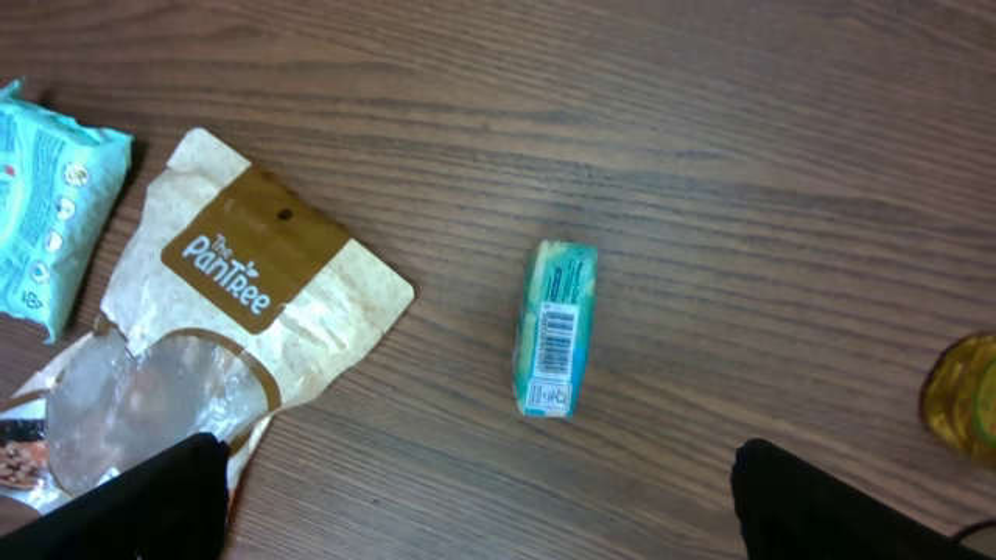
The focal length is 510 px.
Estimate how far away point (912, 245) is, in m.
0.246
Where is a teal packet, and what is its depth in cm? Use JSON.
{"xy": [557, 285], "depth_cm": 21.3}
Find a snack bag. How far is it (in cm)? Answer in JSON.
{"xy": [251, 304], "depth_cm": 24.3}
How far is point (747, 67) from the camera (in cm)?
25.3
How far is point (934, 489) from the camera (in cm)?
24.7
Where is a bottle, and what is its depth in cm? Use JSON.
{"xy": [959, 388], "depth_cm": 22.9}
